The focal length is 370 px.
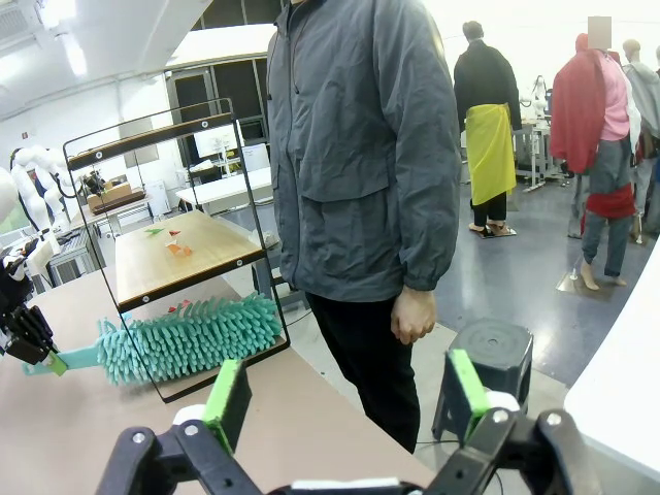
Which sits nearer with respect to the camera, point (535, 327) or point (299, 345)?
point (535, 327)

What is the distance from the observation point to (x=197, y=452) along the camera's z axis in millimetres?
85

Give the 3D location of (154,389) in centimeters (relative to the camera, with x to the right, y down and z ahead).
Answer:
(-26.4, 20.0, 48.8)

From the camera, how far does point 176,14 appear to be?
337.0cm

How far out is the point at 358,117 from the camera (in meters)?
0.57

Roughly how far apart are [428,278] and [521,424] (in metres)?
0.48

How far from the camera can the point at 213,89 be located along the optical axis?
6.13m

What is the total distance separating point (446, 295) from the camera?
7.289 ft

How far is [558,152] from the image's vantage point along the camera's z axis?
1797 millimetres

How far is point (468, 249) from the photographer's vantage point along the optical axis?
9.159 feet

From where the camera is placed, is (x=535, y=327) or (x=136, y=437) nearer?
(x=136, y=437)

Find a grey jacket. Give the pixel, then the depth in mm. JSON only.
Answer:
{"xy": [361, 155], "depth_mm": 600}

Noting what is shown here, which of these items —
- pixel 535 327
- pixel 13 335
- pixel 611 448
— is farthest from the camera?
pixel 535 327

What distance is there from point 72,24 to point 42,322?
144.12 inches

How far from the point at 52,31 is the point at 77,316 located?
3.46m

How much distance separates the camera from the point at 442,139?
0.51 meters

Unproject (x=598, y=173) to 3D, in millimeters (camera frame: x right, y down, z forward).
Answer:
(1488, -455, 1646)

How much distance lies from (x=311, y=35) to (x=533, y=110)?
442.5 centimetres

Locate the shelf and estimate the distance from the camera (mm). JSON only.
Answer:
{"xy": [170, 259], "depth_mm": 515}

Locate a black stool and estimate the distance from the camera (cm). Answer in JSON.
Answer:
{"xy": [495, 352], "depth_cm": 107.6}
